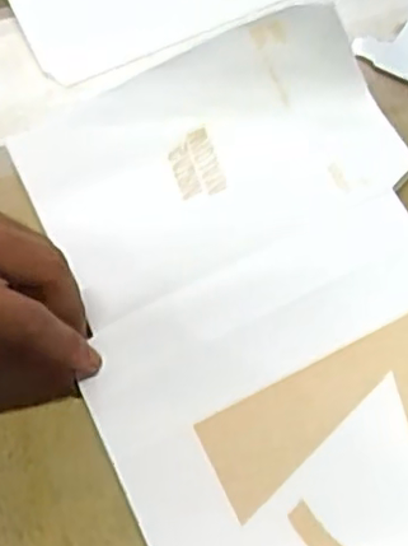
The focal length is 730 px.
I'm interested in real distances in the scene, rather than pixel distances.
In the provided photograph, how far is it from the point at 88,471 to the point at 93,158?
0.161 m

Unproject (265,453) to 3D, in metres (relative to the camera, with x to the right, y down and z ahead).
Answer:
(0.027, 0.079, 0.314)

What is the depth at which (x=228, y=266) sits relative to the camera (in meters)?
0.347

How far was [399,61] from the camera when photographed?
1.343ft

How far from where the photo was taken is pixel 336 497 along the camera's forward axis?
0.303m

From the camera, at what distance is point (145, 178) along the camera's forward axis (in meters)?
0.380

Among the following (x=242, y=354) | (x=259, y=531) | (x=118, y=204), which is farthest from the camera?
(x=118, y=204)

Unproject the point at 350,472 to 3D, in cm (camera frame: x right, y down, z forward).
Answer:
(6.3, 8.6, 30.6)

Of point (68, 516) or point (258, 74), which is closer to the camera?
point (68, 516)

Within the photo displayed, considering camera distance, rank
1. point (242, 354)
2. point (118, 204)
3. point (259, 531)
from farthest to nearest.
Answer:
point (118, 204)
point (242, 354)
point (259, 531)

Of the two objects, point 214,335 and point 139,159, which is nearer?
point 214,335

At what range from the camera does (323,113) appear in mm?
380

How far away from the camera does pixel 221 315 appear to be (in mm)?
339

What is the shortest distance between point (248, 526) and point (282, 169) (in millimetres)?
173

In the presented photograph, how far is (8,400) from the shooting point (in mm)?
344

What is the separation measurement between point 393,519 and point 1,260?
194 millimetres

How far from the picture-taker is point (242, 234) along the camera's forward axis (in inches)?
13.92

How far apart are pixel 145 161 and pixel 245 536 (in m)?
0.194

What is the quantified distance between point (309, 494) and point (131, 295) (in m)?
0.124

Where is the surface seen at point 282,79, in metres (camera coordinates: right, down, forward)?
(0.042, -0.101, 0.382)

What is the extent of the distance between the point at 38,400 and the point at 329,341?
139mm

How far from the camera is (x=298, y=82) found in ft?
1.252
